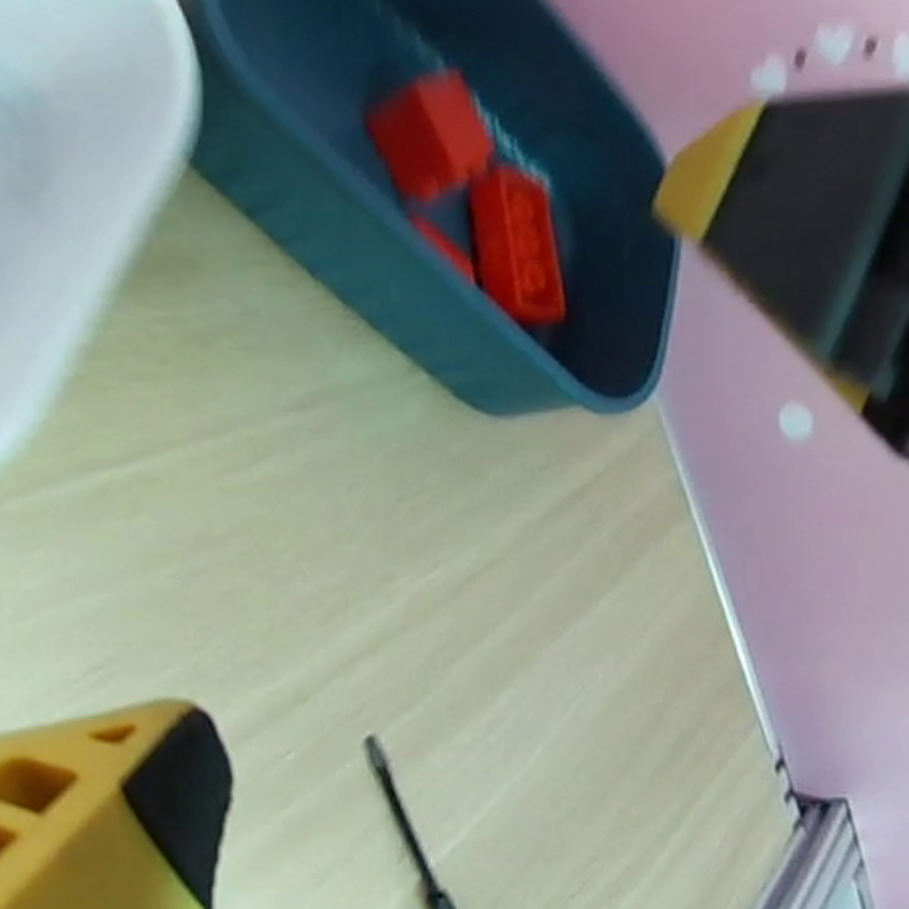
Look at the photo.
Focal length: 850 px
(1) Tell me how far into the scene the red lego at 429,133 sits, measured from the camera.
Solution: 32.3 centimeters
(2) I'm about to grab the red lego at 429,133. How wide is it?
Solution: 4.4 centimeters
